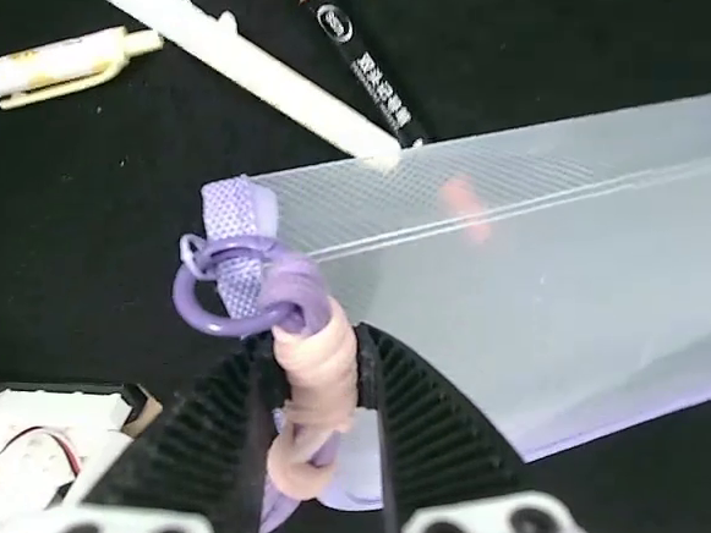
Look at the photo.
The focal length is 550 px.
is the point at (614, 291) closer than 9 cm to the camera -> no
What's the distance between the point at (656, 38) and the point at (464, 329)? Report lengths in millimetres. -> ~117 mm
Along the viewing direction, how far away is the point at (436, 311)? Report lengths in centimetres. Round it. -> ~21 cm
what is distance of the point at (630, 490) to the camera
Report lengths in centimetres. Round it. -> ~25 cm
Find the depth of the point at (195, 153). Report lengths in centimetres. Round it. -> ~19 cm
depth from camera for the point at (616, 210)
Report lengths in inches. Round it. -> ~8 in
